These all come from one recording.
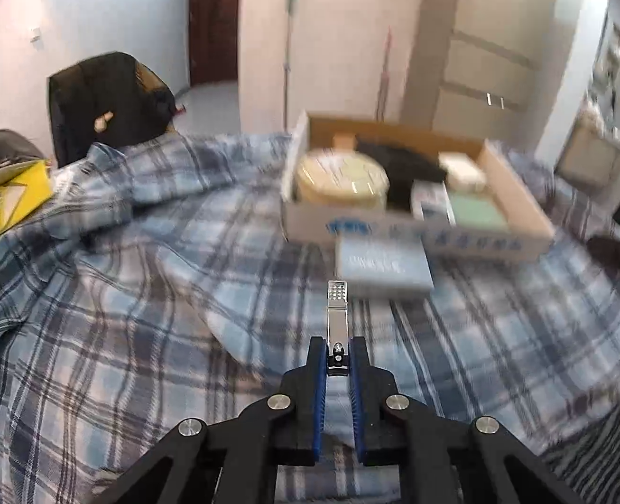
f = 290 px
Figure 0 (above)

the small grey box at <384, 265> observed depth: 0.18 m
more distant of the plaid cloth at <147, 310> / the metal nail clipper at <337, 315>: the plaid cloth
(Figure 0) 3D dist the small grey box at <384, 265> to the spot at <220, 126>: 2.54 m
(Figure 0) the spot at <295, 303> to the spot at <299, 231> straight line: 0.05 m
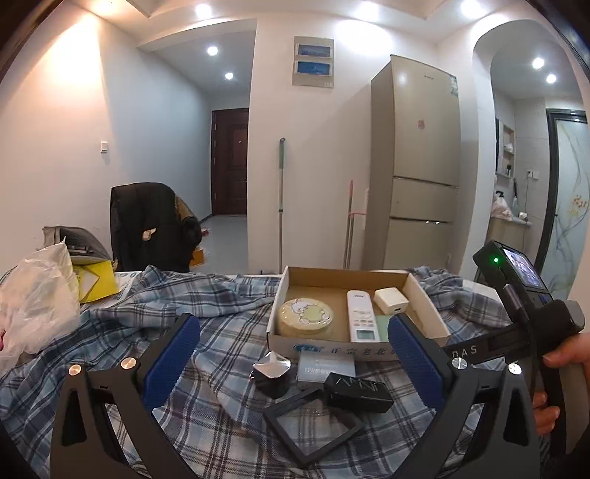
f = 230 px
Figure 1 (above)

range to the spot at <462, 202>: 1.40 m
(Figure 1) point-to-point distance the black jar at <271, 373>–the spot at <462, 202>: 1.86 m
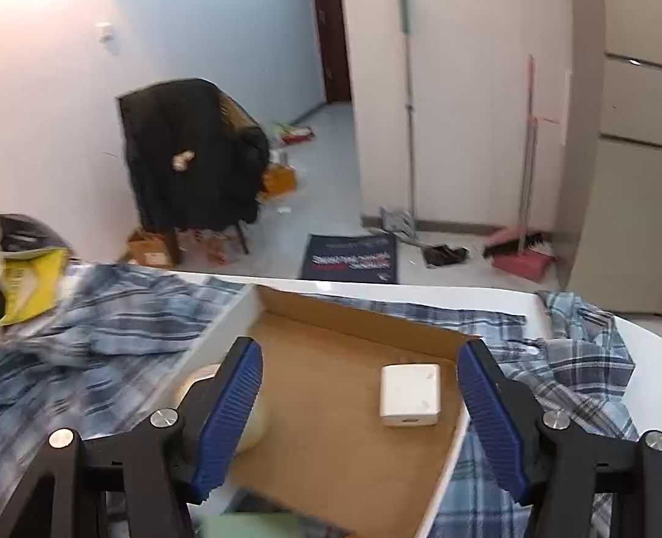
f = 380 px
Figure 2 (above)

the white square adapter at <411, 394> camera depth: 0.29 m
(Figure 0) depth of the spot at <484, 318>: 0.18 m
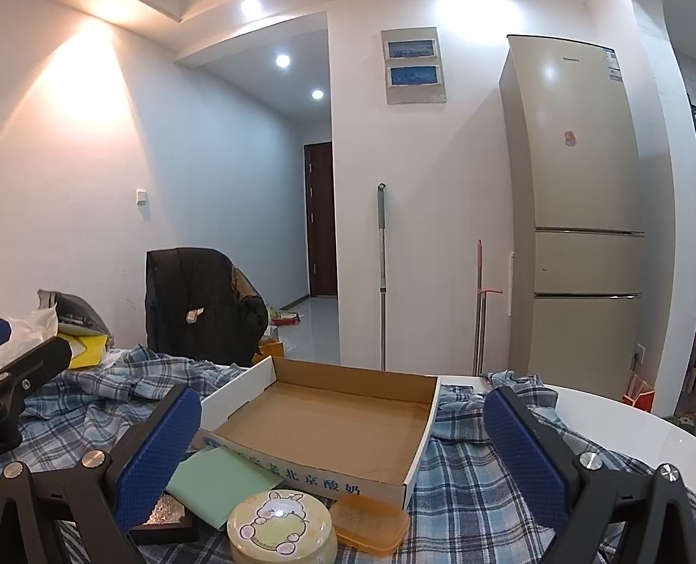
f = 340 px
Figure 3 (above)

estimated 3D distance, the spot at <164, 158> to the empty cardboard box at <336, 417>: 2.36 m
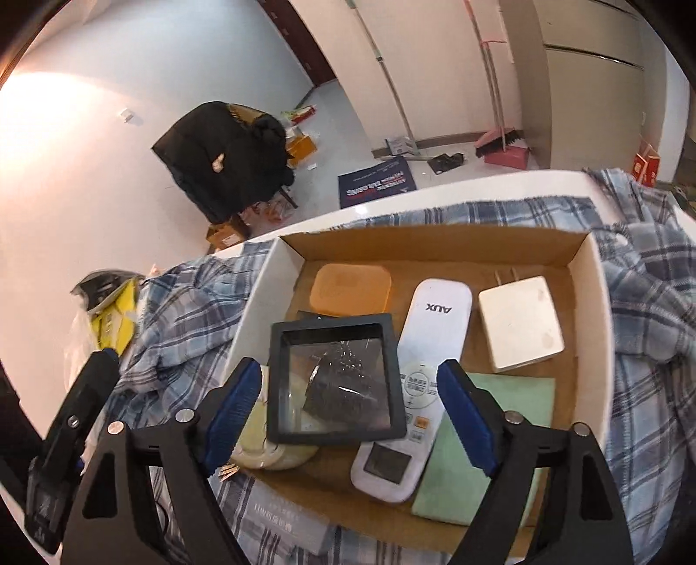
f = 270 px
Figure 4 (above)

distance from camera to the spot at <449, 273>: 0.18 m
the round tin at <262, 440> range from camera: 0.13 m
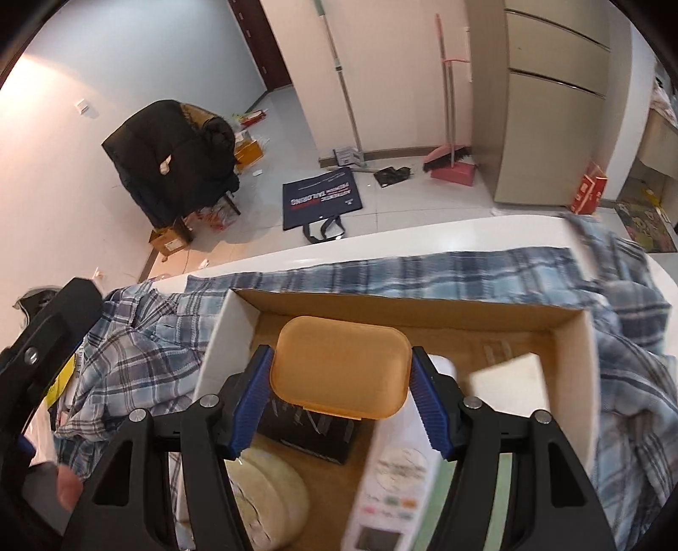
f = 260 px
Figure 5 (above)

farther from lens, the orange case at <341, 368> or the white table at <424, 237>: the white table
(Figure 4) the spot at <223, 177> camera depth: 1.16 m
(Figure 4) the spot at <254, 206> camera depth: 1.82 m
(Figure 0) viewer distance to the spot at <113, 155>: 0.31 m
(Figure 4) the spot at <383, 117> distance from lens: 1.26 m
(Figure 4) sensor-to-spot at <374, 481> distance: 0.13 m
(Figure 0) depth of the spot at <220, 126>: 2.31 m
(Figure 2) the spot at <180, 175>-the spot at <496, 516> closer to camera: the spot at <496, 516>
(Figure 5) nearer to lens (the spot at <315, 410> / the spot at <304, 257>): the spot at <315, 410>
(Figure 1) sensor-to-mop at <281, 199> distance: 1.67 m
